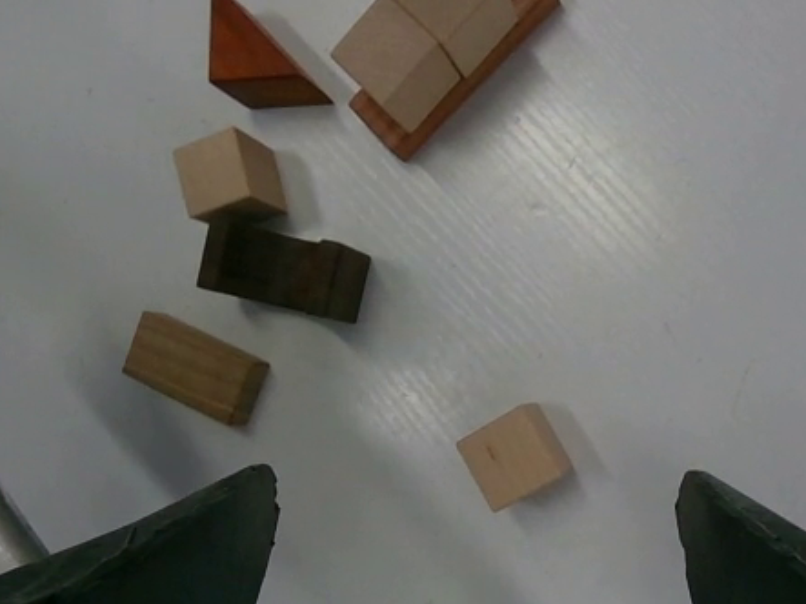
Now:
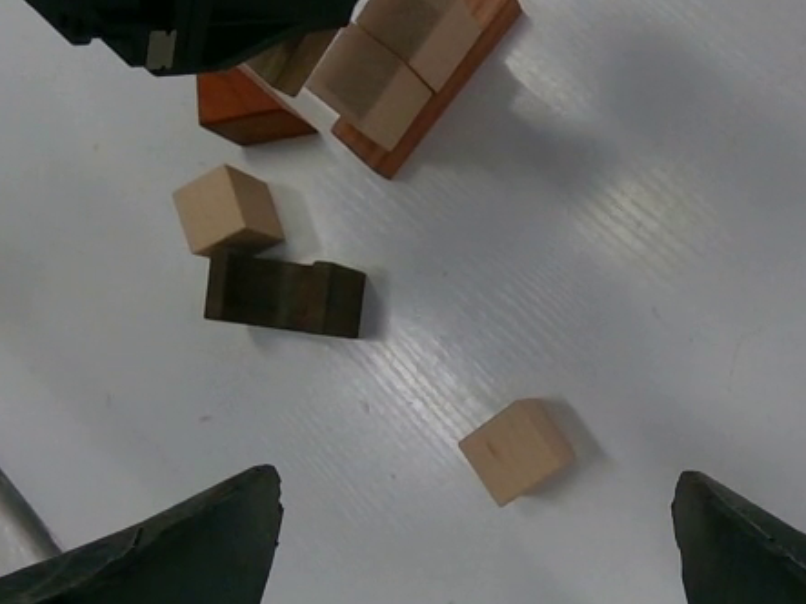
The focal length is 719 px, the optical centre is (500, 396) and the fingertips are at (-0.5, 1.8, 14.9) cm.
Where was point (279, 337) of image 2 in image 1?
[275, 314]
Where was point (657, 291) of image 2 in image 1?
[671, 307]
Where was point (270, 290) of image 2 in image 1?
[270, 264]
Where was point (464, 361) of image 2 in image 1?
[466, 357]
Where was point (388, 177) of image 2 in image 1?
[404, 159]
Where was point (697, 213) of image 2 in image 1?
[718, 233]
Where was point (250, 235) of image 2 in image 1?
[253, 204]
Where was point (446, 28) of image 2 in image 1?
[484, 11]
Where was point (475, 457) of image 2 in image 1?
[473, 459]
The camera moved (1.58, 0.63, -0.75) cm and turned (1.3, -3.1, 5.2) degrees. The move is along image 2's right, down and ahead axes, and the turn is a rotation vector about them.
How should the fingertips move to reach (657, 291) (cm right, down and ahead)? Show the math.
In image 1: (671, 307)
Lens distortion: small
Corrected for the turn = (671, 307) rotated by (-1.3, 3.1, -5.2) degrees = (704, 305)
Disparity in x = 704 - 657 = 47 px
Pixels from centre = 704 - 500 = 204 px
Depth = (focal length * move right - pixels from centre * move ahead) / disparity = (719 * 1.58 - 204 * (-0.75)) / 47 = (1136.02 - (-153)) / 47 = 1289.02 / 47 = 27.4 cm
Right of the camera = (x - centre x) * depth / focal length = (657 - 500) * 27.4 / 719 = 6.0 cm
Down from the camera = (y - centre y) * depth / focal length = (291 - 396) * 27.4 / 719 = -4.0 cm
From the fingertips = (right, down, depth) - fingertips = (6.0, -4.0, 27.4) - (-0.5, 1.8, 14.9) = (6.5, -5.8, 12.5) cm
Between the fingers? no
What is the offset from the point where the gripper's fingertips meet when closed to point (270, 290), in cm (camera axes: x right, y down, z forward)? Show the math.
In image 1: (270, 264)
Lens distortion: small
Corrected for the turn = (270, 264) rotated by (-1.3, 3.1, -5.2) degrees = (303, 302)
Disparity in x = 303 - 270 = 33 px
Pixels from centre = 303 - 500 = -197 px
Depth = (focal length * move right - pixels from centre * move ahead) / disparity = (719 * 1.58 - (-197) * (-0.75)) / 33 = (1136.02 - 147.75) / 33 = 988.27 / 33 = 29.9 cm
Right of the camera = (x - centre x) * depth / focal length = (270 - 500) * 29.9 / 719 = -9.6 cm
Down from the camera = (y - centre y) * depth / focal length = (290 - 396) * 29.9 / 719 = -4.4 cm
From the fingertips = (right, down, depth) - fingertips = (-9.6, -4.4, 29.9) - (-0.5, 1.8, 14.9) = (-9.1, -6.2, 15.0) cm
Between the fingers? no
